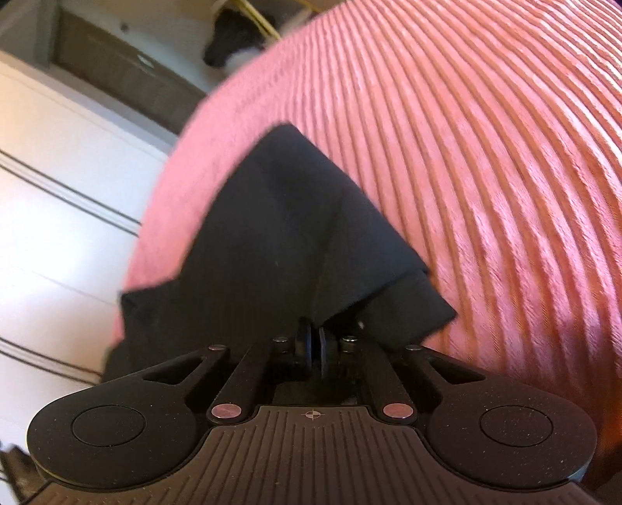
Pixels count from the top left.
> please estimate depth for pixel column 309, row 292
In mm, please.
Roughly 164 millimetres.
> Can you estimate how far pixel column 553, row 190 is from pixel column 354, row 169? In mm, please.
Roughly 144 millimetres.
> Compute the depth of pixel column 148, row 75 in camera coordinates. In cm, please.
Roughly 204.7 centimetres.
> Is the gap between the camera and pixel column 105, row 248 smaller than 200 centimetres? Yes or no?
Yes.
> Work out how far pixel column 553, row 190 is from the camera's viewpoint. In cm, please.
Roughly 10.8 centimetres.
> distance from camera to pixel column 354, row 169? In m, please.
Roughly 0.212 metres.
